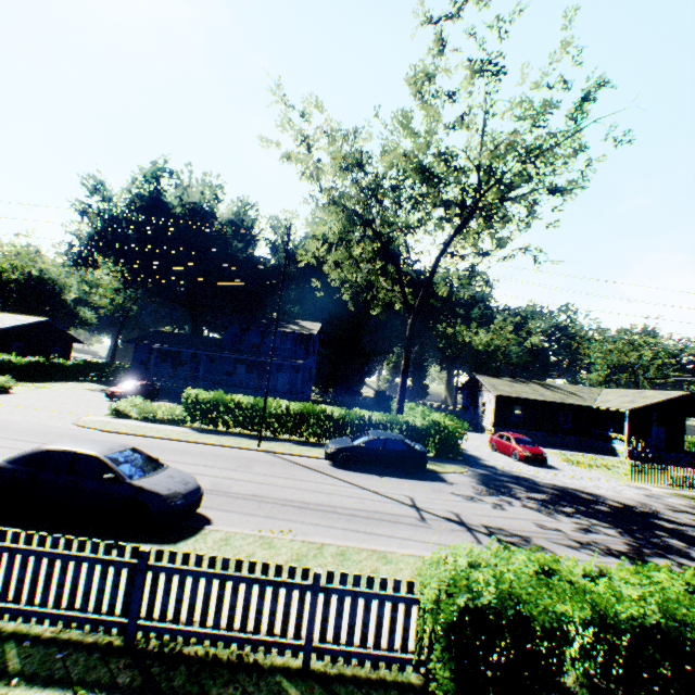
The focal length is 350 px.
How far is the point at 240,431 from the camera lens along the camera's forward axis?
2144cm

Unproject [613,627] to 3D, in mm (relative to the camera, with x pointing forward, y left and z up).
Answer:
(4289, -3277, -3451)

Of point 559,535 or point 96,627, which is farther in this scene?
point 559,535

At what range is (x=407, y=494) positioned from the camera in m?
13.3

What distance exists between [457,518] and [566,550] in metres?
3.03

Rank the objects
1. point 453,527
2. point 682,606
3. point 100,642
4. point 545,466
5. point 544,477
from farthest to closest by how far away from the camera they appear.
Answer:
point 545,466 > point 544,477 > point 453,527 > point 100,642 > point 682,606

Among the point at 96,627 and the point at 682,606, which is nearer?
the point at 682,606

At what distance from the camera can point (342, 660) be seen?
5.00m

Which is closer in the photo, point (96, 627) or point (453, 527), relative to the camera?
point (96, 627)

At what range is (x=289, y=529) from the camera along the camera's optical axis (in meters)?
9.05

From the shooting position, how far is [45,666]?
4410 millimetres

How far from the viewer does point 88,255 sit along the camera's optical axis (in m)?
54.8

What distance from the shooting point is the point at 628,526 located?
41.9ft

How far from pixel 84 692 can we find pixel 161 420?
18.5 meters

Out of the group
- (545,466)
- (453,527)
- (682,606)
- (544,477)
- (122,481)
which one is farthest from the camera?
(545,466)

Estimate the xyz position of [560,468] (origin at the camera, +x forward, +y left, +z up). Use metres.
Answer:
(22.83, -14.02, -7.95)

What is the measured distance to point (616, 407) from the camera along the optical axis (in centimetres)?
3247

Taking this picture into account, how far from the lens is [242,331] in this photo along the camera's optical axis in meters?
40.7

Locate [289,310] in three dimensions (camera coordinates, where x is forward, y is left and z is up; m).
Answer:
(77.50, 12.96, 8.36)

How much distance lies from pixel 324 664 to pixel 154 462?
6722 millimetres

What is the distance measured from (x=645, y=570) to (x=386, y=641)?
13.5 feet

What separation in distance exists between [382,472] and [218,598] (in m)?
11.8

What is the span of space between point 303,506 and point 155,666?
6319mm
